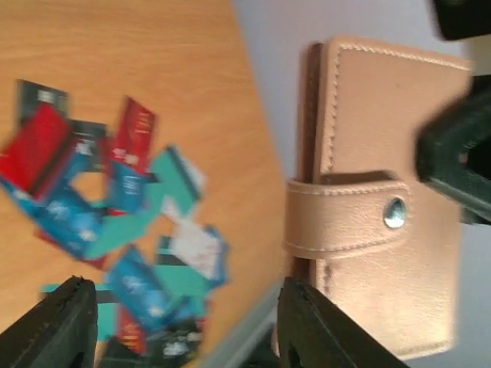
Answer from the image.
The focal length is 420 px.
The gap between the jaw tips and the card holder at pixel (374,238) is about 6.5 cm.
